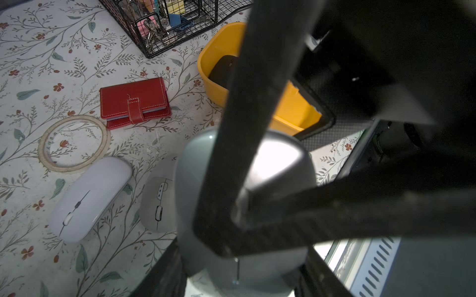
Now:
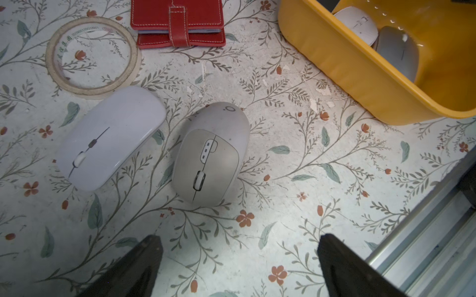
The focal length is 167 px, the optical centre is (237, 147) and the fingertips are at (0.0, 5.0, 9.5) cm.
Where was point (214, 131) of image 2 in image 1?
[165, 176]
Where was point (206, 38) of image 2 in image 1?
[156, 113]
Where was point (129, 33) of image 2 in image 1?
[100, 121]
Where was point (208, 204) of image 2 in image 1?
[170, 230]
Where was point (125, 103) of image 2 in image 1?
[100, 171]
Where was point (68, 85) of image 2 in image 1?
[56, 167]
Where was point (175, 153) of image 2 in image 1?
[141, 198]
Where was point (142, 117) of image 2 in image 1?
[114, 178]
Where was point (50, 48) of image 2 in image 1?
[41, 144]
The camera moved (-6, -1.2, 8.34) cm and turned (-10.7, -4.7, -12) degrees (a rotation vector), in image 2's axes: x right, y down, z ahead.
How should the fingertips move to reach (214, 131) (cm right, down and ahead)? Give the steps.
Same point in image 1: (165, 176)
Lens distortion: small
Without the rotation = (165, 176) rotated by (10.7, 4.7, 12) degrees = (180, 131)
Parallax in x = 180 − 214 = -34 px
Pixels from centre = 180 − 237 = -57 px
Depth = (focal length × move right − pixels from centre × move ahead) ÷ parallax = (167 × (-6) − (-57) × 8.34) ÷ (-34) = (-1002 − (-475.38)) ÷ (-34) = -526.62 ÷ (-34) = 15.5 cm
Right of the camera = (x − centre x) × depth ÷ focal length = (214 − 237) × 15.5 ÷ 167 = -2.1 cm
Down from the camera = (y − centre y) × depth ÷ focal length = (131 − 147) × 15.5 ÷ 167 = -1.5 cm
Offset = (right, down, depth) − fingertips = (-2.1, -1.5, 15.5) − (0.0, 5.0, 9.5) = (-2.1, -6.5, 6.0) cm
If I closed now, would that point be between the fingertips? no
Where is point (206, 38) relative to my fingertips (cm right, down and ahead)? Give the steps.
Same point in image 1: (156, 113)
Lens distortion: small, but non-square pixels can throw off triangulation
Depth ≈ 20.0 cm
Right of the camera ≈ -3.8 cm
Down from the camera ≈ -12.3 cm
Offset = (right, down, depth) − fingertips = (-3.8, -12.3, 20.0) − (0.0, 5.0, 9.5) = (-3.8, -17.3, 10.5) cm
If I closed now, would that point be between the fingertips? no
